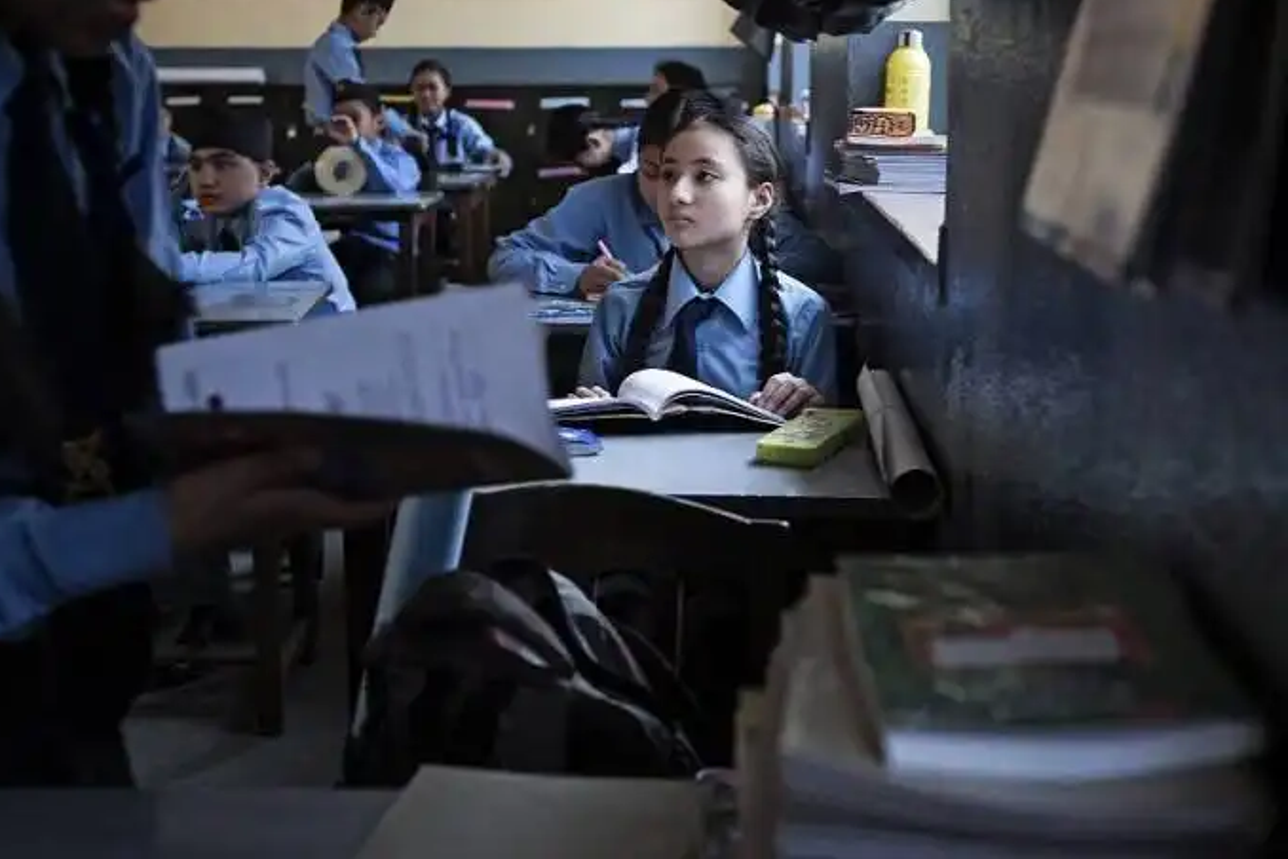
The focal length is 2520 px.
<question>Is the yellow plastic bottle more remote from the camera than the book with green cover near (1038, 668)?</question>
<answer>Yes.</answer>
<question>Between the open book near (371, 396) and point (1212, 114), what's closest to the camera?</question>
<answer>point (1212, 114)</answer>
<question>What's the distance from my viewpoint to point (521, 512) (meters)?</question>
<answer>2.37</answer>
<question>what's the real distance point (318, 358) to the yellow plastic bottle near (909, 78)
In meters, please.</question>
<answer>2.74</answer>
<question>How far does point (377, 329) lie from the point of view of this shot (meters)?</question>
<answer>1.52</answer>
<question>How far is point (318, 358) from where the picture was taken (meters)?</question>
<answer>1.50</answer>
